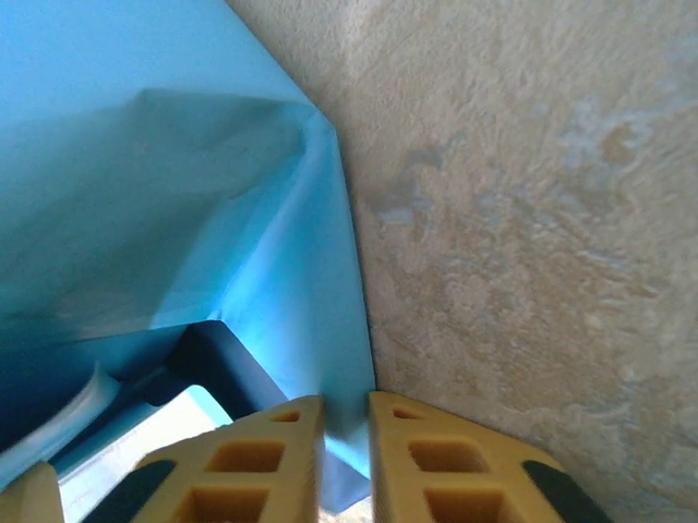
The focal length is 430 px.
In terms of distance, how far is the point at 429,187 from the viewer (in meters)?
0.060

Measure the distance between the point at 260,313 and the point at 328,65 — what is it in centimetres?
5.5

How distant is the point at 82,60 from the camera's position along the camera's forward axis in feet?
0.160

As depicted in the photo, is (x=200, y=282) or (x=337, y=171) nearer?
(x=337, y=171)

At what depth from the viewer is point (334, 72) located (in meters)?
0.063

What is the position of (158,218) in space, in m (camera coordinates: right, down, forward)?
(-0.029, -0.006, 0.067)

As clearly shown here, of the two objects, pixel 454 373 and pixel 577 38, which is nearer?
pixel 577 38

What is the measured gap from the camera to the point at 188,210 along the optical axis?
0.226 ft

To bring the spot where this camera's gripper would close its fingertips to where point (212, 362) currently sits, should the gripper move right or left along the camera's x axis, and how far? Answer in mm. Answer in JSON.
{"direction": "left", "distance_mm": 36}

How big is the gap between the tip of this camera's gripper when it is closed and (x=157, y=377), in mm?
59

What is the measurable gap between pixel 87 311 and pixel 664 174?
3.49 inches

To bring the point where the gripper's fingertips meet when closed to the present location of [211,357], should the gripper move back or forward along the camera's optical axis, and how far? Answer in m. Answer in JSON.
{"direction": "forward", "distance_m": 0.019}

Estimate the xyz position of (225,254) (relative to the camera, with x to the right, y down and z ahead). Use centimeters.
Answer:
(-2.4, -0.1, 8.7)

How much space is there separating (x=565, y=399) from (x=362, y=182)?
0.143 feet

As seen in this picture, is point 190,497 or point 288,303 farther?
point 288,303

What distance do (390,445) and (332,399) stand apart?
0.082ft

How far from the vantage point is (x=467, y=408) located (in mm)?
74

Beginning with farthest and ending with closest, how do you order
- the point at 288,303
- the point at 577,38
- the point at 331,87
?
the point at 288,303, the point at 331,87, the point at 577,38

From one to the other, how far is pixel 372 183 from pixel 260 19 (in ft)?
0.103

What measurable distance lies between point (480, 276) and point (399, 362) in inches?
1.08

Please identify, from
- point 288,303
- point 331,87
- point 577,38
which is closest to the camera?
point 577,38

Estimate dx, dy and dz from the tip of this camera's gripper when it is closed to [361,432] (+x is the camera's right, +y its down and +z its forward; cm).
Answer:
(0.2, 0.3, -0.4)

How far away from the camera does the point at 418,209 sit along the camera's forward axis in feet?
0.208

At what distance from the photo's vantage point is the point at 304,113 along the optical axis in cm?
6.3

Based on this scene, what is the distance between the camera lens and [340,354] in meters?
0.085

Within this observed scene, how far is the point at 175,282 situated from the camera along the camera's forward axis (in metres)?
0.087

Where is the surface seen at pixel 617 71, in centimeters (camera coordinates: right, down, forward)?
(2.6, -1.8, 4.1)
